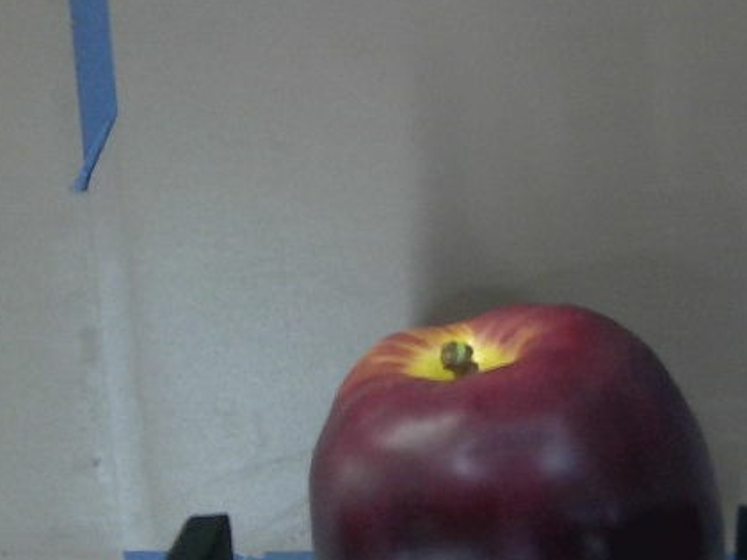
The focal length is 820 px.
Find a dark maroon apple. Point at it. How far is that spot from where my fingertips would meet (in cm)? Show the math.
Where the fingertips would meet: pixel (480, 534), depth ~ 16.0 cm
Dark maroon apple: pixel (514, 502), depth ~ 14.7 cm
Ahead = object depth - fingertip depth = 14.7 - 16.0 = -1.3 cm
Right of the fingertips ~ 0.5 cm
Down from the fingertips ~ -1.0 cm
Straight-line distance = sqrt(ahead**2 + right**2 + down**2) = sqrt((-1.3)**2 + 0.5**2 + (-1.0)**2) = 1.7 cm
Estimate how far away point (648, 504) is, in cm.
15.4
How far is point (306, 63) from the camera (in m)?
0.196
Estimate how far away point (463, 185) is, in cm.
19.4
